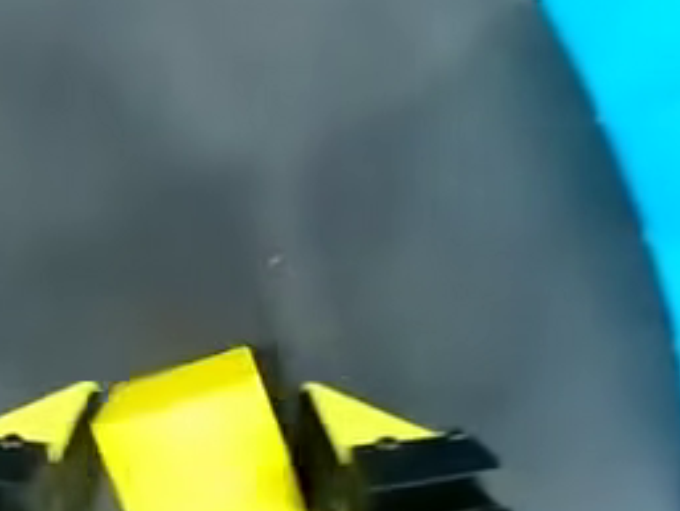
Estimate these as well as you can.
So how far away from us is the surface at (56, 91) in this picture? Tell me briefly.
10.8 cm, roughly.
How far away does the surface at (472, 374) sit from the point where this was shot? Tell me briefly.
Approximately 13.3 cm.
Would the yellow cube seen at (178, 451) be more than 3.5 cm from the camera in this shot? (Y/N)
Y
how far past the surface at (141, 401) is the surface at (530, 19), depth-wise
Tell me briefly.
4.3 cm.
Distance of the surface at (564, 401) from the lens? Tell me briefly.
About 14.0 cm.
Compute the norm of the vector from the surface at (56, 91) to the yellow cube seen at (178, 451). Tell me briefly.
I get 8.1 cm.
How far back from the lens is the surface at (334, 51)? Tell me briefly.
The surface at (334, 51) sits about 12.4 cm away.
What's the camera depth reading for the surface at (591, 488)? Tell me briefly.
Somewhere near 14.5 cm.
